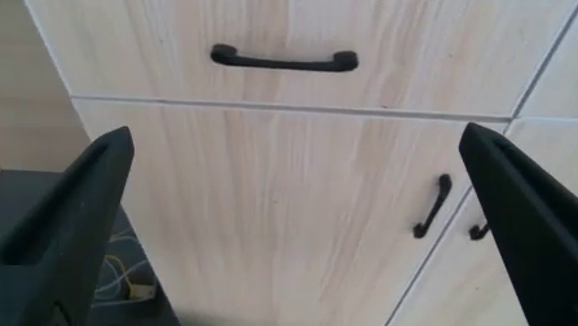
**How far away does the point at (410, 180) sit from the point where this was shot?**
approximately 0.579 meters

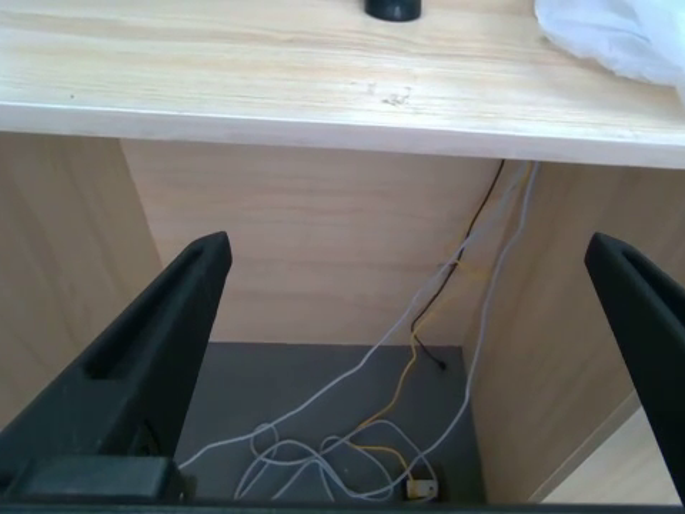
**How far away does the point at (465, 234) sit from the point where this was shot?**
approximately 0.982 meters

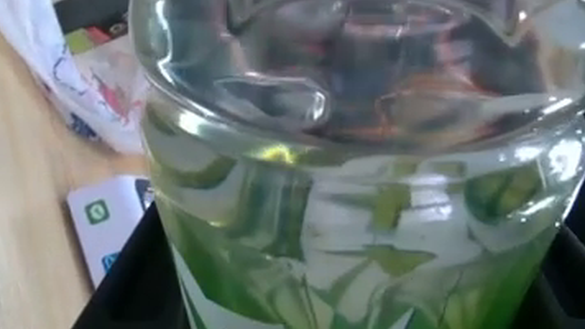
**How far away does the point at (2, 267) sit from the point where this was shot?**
approximately 0.343 meters

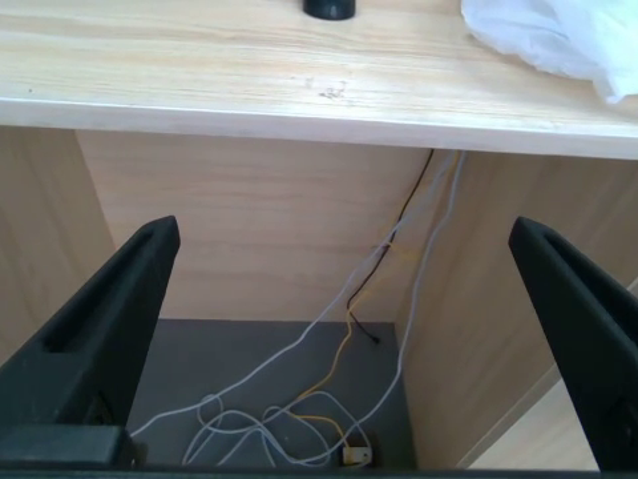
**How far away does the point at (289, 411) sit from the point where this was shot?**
approximately 1.096 meters

